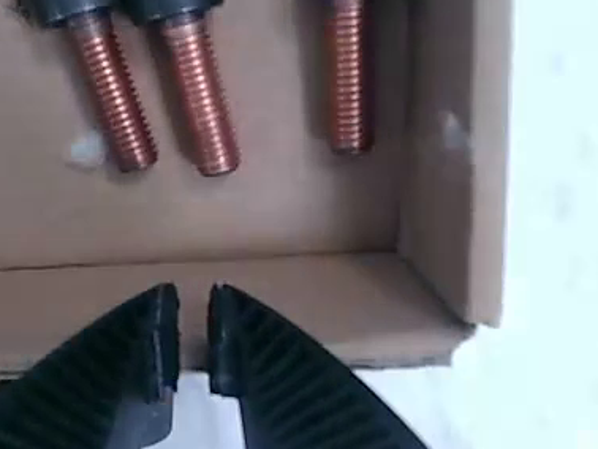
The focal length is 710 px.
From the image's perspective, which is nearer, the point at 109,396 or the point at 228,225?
the point at 109,396

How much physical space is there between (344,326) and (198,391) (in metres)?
0.05

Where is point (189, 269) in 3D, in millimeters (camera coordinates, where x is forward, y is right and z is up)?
(161, -25, -10)

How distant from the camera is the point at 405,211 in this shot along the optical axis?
0.515 feet

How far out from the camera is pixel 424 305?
139 mm

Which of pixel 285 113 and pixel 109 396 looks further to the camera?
pixel 285 113

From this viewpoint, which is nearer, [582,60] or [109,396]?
[109,396]

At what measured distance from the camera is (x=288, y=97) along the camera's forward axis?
15.5 cm

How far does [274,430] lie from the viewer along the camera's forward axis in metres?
0.10

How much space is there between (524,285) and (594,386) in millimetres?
29

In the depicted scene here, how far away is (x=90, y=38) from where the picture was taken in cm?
14.5

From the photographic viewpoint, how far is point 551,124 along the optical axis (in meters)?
0.15

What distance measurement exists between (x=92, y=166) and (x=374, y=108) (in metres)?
0.06

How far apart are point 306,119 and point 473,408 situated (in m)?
0.08

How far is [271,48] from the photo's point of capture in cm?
15.2

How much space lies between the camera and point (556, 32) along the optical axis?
0.15 m

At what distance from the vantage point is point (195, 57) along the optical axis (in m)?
0.15

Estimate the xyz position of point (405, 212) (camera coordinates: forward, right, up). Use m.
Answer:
(0.157, 0.023, 0.003)

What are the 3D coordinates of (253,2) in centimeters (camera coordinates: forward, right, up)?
(15.0, -1.0, 4.7)

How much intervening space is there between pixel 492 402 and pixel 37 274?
0.11 meters

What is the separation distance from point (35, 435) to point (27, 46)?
0.309ft
